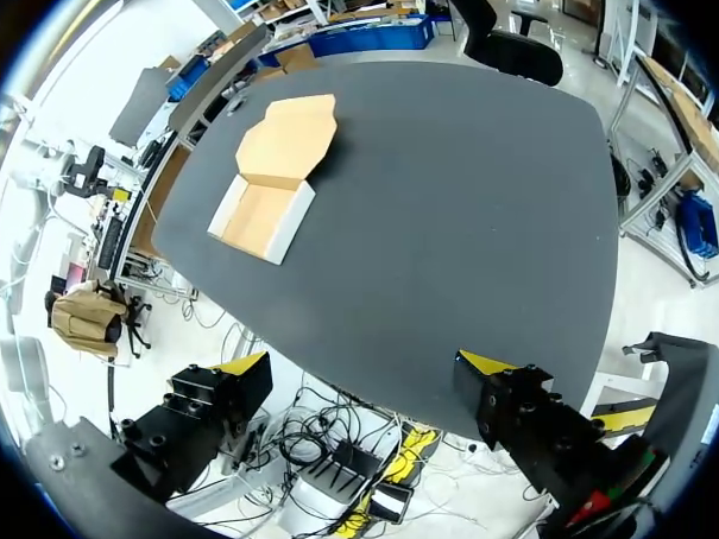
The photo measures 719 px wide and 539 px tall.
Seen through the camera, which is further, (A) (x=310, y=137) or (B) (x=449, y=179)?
(A) (x=310, y=137)

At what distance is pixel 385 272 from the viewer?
0.337m

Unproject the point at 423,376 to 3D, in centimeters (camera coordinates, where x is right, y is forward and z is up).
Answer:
(7.9, 28.5, -13.4)

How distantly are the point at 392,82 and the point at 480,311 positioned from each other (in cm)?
51.0

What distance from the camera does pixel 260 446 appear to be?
0.927m

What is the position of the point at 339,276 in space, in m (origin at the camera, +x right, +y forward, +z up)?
(-0.029, 0.359, -0.009)

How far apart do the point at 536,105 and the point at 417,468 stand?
4.362 ft

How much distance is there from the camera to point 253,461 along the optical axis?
85.9 centimetres

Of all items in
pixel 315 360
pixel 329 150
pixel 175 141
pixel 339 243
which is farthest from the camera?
pixel 175 141

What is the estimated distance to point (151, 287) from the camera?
120.7 centimetres

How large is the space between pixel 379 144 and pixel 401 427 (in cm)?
99.7

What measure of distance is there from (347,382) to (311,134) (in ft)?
1.307

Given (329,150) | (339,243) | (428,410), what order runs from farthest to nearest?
(329,150), (339,243), (428,410)

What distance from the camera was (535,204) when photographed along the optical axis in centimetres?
28.6

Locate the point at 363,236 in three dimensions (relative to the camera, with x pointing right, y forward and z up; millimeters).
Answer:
(5, 363, 48)

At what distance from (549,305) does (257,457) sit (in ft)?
4.306

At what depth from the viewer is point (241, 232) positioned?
18.07 inches

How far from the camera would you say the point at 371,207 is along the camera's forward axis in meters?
0.372

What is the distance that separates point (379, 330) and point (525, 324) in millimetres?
192

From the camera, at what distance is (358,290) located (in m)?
0.344

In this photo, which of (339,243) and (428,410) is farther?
(339,243)

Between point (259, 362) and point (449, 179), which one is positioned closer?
point (259, 362)

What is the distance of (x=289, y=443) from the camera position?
0.927 meters
